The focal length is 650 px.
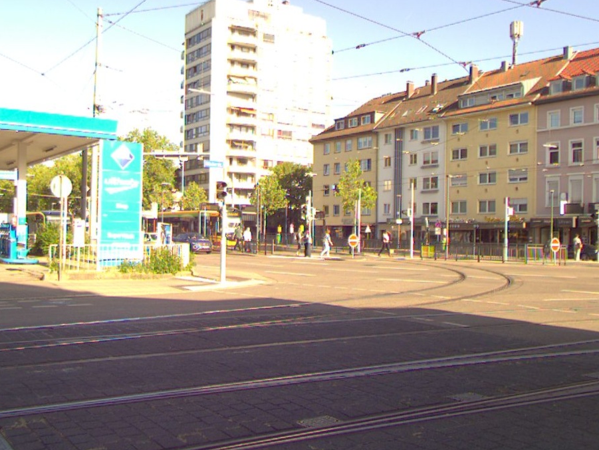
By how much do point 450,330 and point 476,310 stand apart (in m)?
2.82

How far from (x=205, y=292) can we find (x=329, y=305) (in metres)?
3.52

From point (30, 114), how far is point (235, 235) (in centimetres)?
2533

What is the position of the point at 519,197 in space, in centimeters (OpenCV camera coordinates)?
(2136, -262, 6837)

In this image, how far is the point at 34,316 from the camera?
938 cm

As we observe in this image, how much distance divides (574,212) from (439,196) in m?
16.1

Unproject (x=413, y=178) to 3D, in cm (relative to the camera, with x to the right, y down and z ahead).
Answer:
(1291, -517, 7878)

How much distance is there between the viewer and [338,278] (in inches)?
779

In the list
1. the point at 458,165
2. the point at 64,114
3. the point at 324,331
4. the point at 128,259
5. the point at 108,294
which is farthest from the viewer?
the point at 458,165

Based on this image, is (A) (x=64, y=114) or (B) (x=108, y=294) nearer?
(B) (x=108, y=294)

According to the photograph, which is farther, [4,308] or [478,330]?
[4,308]

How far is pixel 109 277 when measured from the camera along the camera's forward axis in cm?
1710

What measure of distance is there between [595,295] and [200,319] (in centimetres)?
951

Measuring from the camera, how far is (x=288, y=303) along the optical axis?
1202 centimetres

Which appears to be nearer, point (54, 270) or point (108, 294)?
point (108, 294)

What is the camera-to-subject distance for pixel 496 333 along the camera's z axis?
915 centimetres

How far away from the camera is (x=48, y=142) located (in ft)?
85.9

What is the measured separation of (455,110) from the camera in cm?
7311

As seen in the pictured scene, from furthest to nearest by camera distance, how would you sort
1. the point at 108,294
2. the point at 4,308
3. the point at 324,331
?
the point at 108,294 > the point at 4,308 > the point at 324,331

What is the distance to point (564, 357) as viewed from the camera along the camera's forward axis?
7.67m

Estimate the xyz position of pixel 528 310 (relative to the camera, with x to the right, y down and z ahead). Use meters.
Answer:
(3.91, 1.43, 12.01)

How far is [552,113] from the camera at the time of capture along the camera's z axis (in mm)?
66055

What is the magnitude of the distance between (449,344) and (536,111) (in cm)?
6345
